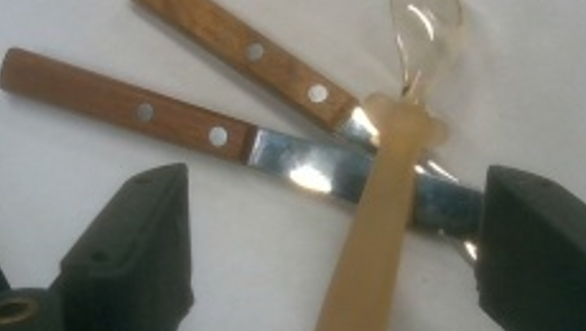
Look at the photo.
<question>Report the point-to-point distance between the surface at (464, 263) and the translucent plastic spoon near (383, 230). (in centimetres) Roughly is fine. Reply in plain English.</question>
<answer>distance from the surface at (464, 263) to the translucent plastic spoon near (383, 230) is roughly 3cm</answer>
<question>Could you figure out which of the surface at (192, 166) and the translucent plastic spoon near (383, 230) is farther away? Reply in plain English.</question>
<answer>From the camera's viewpoint, the farther of the surface at (192, 166) and the translucent plastic spoon near (383, 230) is the surface at (192, 166).</answer>
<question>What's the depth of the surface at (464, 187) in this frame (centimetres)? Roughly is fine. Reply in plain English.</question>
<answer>The surface at (464, 187) appears at a camera distance of 16cm.</answer>
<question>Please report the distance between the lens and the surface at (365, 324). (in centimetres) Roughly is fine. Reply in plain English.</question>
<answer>The depth at the surface at (365, 324) is 14cm.</answer>
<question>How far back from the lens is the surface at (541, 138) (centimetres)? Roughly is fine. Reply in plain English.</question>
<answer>Judging by eye, the surface at (541, 138) is 17cm from the camera.</answer>
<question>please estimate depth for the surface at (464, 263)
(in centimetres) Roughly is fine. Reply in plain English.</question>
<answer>The surface at (464, 263) is at a depth of 16cm.</answer>
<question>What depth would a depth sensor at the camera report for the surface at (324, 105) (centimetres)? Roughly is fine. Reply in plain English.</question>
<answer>Judging by eye, the surface at (324, 105) is 17cm from the camera.</answer>
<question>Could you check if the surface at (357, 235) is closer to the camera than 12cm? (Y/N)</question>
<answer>N.</answer>
